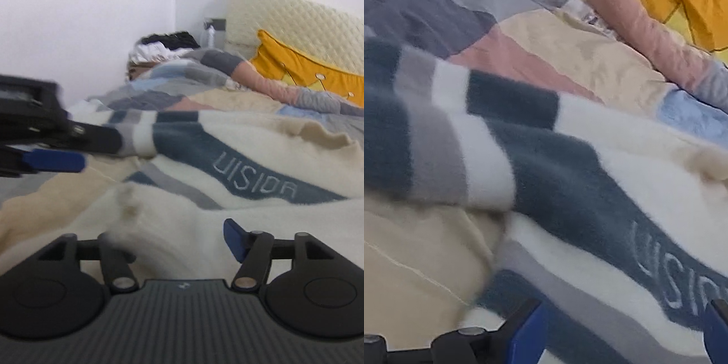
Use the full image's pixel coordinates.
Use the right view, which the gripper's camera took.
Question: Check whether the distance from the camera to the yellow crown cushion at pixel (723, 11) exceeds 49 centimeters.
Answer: Yep.

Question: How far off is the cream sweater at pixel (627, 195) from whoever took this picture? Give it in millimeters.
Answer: About 381 millimeters from the camera.

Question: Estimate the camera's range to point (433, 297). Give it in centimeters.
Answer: It's roughly 25.7 centimeters from the lens.

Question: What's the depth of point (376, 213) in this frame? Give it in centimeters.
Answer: Roughly 28.1 centimeters.

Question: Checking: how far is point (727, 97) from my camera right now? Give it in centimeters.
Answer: I'd say 76.6 centimeters.

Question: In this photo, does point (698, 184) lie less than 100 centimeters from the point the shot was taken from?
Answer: Yep.

